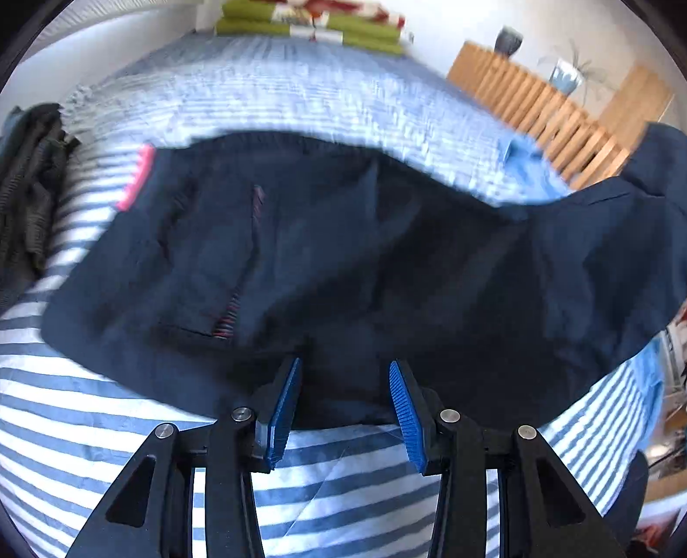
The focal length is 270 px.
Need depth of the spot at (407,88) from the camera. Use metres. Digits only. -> 0.644
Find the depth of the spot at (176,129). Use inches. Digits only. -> 11.5
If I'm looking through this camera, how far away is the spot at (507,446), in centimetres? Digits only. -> 5.8
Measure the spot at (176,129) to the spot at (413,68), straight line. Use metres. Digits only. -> 1.157
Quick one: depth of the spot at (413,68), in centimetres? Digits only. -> 94.1
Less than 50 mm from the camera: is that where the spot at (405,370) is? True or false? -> false
